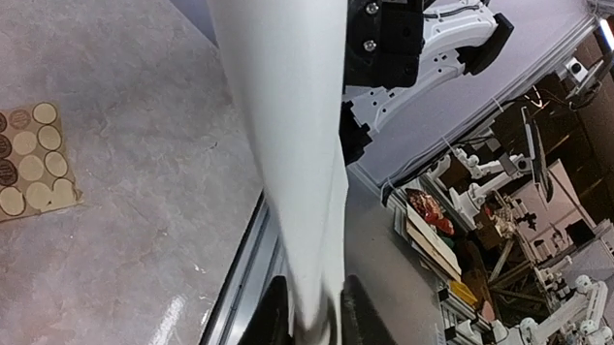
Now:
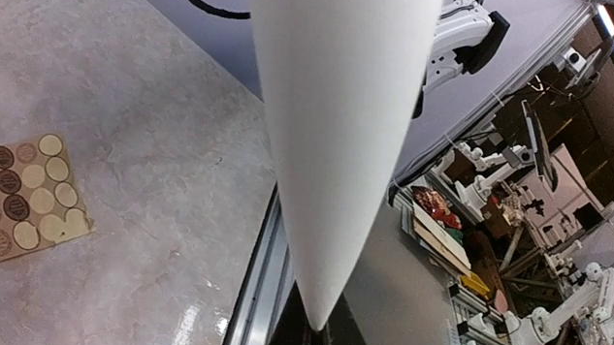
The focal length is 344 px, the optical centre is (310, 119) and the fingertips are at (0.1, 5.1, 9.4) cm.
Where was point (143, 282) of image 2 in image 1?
[127, 259]
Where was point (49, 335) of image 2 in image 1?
[26, 305]
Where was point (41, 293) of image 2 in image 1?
[22, 261]
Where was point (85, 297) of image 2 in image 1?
[67, 269]
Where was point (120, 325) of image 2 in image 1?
[100, 301]
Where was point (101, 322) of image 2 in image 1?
[81, 296]
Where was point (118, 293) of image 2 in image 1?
[101, 268]
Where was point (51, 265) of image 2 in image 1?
[35, 233]
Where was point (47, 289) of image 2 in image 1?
[28, 257]
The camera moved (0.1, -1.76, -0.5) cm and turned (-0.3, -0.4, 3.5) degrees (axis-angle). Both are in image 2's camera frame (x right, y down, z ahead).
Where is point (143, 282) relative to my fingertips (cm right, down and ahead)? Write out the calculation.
In image 1: (127, 259)
Lens distortion: too large to triangulate
Estimated depth ~ 27.6 cm
Right of the camera ~ -16.0 cm
Down from the camera ~ 15.6 cm
From the fingertips = (right, down, depth) - fingertips = (-16.0, 15.6, 27.6) - (0.1, 5.1, 9.4) = (-16.1, 10.5, 18.2) cm
Between the fingers? no
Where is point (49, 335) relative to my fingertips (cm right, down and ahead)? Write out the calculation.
In image 1: (26, 305)
Lens distortion: too large to triangulate
Estimated depth ~ 17.5 cm
Right of the camera ~ -20.5 cm
Down from the camera ~ 17.0 cm
From the fingertips = (right, down, depth) - fingertips = (-20.5, 17.0, 17.5) - (0.1, 5.1, 9.4) = (-20.6, 11.9, 8.1) cm
Between the fingers? no
